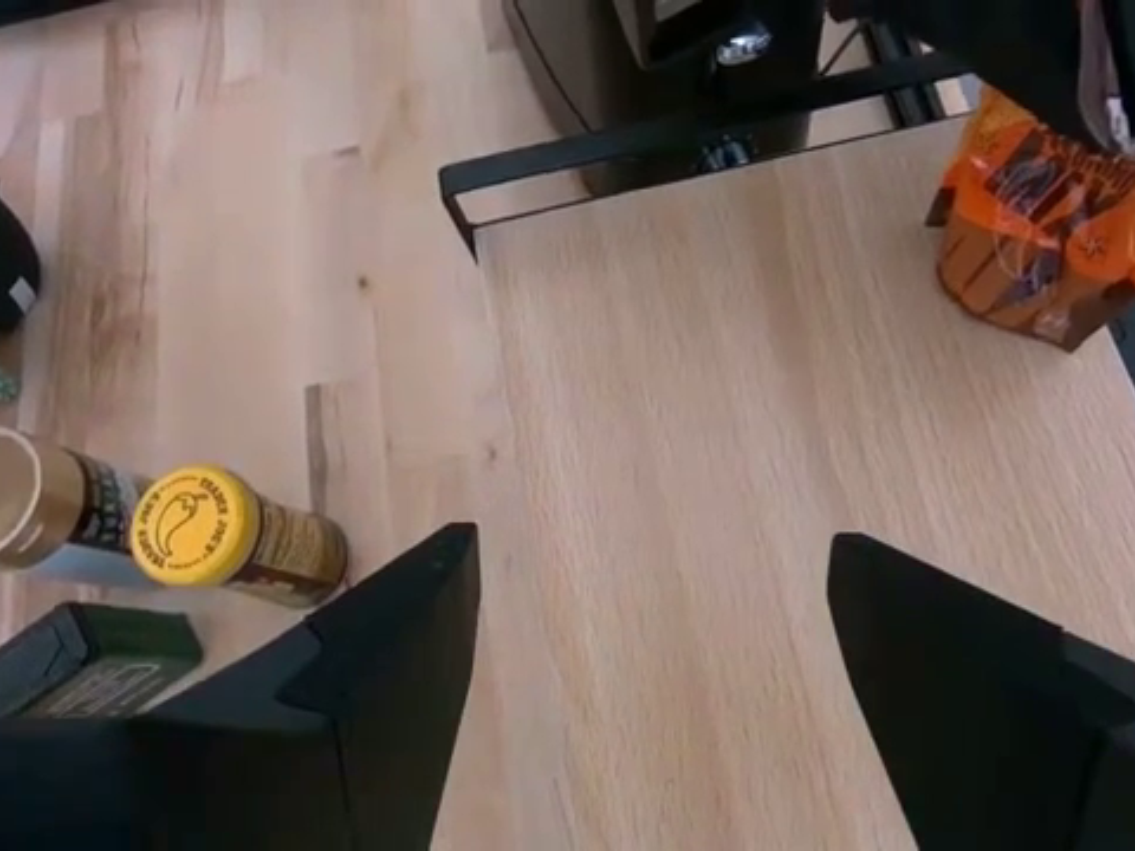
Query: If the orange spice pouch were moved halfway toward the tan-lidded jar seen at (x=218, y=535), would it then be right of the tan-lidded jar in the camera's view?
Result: Yes.
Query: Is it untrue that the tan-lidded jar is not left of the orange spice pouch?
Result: Yes.
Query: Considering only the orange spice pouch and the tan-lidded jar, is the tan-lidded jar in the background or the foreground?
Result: The background.
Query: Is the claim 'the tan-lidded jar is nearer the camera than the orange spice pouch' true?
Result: No.
